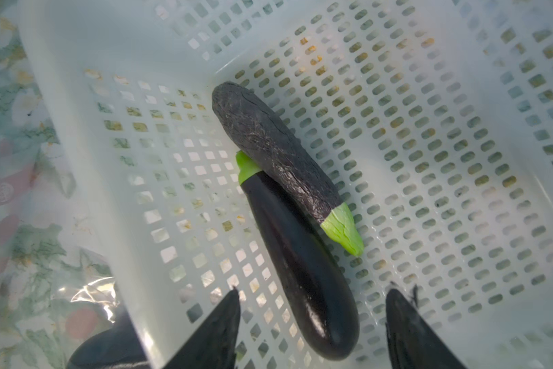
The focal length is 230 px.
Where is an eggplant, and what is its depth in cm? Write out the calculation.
Pixel: (315, 287)
Edges: (273, 263), (322, 241)
Span in pixels = sqrt((322 - 273)^2 + (263 - 241)^2) = 54 px
Physical span: about 3.9 cm
Depth = focal length * physical span / span in pixels = 230 * 3.9 / 54 = 16.6 cm
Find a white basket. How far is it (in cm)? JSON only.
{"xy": [444, 87], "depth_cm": 18.0}
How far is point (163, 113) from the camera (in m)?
0.15
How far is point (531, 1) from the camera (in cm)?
13.6
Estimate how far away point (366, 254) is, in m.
0.19
